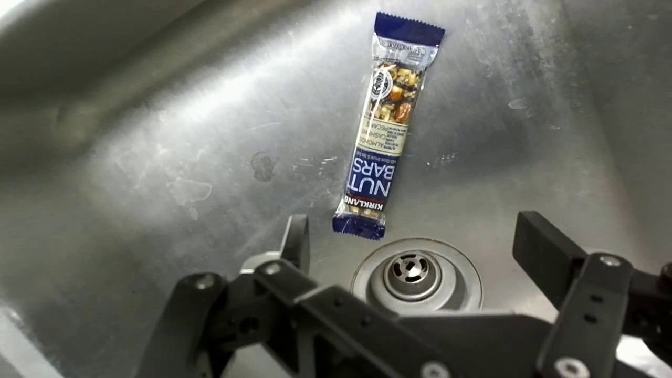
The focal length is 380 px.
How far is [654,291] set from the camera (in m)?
0.104

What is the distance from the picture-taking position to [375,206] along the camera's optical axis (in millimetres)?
292

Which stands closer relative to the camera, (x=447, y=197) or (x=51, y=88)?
(x=51, y=88)

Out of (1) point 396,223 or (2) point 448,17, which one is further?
(1) point 396,223

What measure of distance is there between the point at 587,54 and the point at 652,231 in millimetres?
138

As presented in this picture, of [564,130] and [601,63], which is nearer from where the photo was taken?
[601,63]

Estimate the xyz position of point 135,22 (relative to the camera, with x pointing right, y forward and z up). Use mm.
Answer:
(-119, 224, 95)

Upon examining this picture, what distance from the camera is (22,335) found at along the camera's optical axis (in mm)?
212

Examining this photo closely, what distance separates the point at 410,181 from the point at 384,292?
0.402ft

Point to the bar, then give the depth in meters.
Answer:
[388,126], 0.270 meters

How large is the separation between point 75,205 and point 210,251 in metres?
0.105

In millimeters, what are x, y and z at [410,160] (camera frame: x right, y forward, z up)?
(55, 298, 18)

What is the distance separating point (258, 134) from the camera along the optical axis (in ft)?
0.973

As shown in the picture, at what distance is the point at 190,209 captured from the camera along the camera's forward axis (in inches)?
12.55

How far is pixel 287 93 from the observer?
11.22 inches

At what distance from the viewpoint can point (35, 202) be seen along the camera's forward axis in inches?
9.86

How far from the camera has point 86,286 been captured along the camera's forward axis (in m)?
0.258

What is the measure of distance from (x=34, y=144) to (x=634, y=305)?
1.076ft
